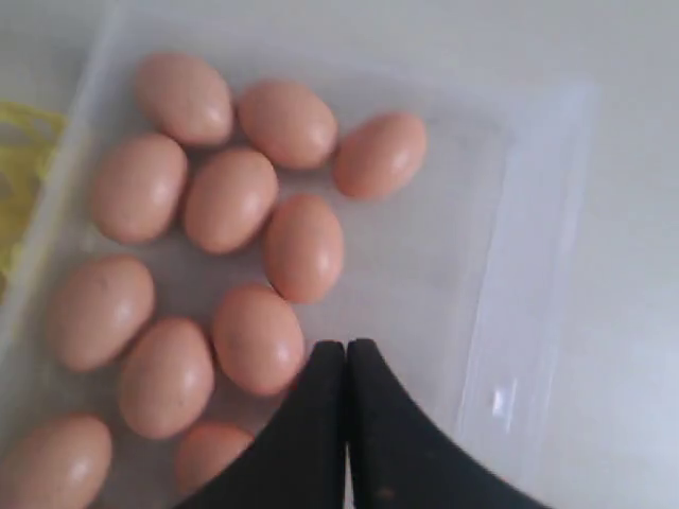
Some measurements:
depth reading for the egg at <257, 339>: 9.3 in
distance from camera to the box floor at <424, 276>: 12.1 in
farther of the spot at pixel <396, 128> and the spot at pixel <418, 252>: the spot at pixel <418, 252>
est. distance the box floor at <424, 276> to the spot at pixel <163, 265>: 5.8 in
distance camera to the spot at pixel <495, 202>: 12.7 in
